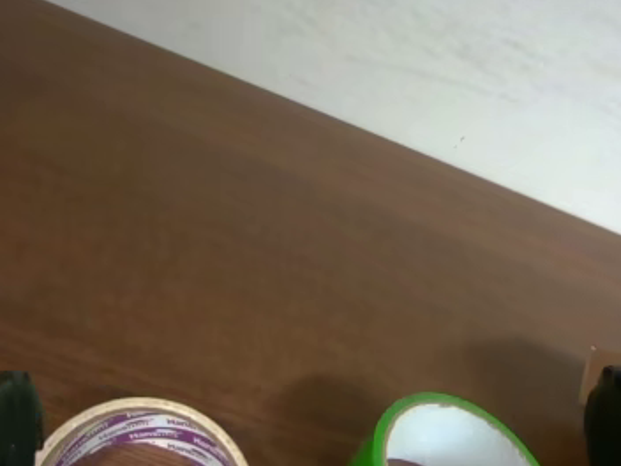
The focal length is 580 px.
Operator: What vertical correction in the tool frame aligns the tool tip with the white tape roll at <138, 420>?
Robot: The gripper should go 12.5 cm down.
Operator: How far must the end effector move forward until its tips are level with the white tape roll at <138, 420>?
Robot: Still 10.8 cm.
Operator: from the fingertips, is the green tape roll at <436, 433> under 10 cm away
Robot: no
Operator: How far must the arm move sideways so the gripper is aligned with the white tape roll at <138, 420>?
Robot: Just about 7.9 cm to the left.
